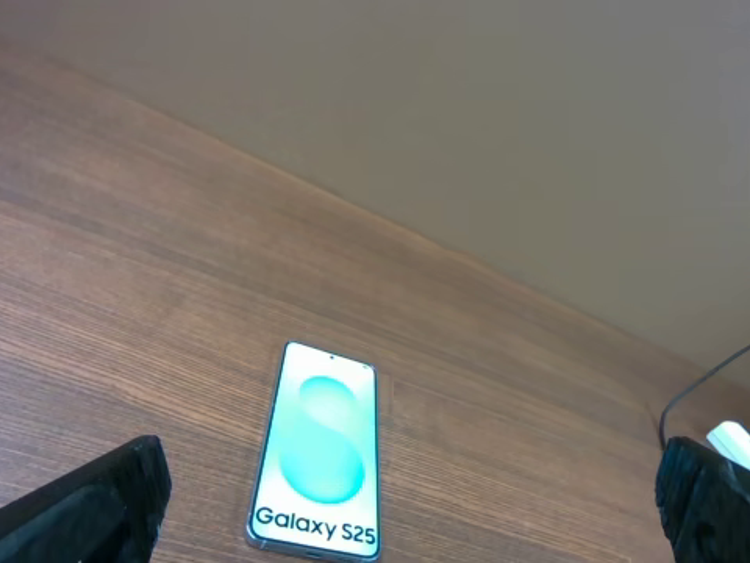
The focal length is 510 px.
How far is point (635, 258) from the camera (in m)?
0.656
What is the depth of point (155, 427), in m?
0.266
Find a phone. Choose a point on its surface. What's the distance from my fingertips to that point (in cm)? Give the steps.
Where the fingertips would meet: pixel (414, 462), depth ≈ 9.5 cm
Phone: pixel (316, 498), depth ≈ 26.9 cm
Forward = object depth − fingertip depth = 26.9 − 9.5 = 17.4 cm
Right of the fingertips ≈ -5.4 cm
Down from the fingertips ≈ 8.1 cm
Total distance = √(forward² + right² + down²) = √(17.4² + (-5.4)² + 8.1²) = 19.9 cm
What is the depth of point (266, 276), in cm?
41.7
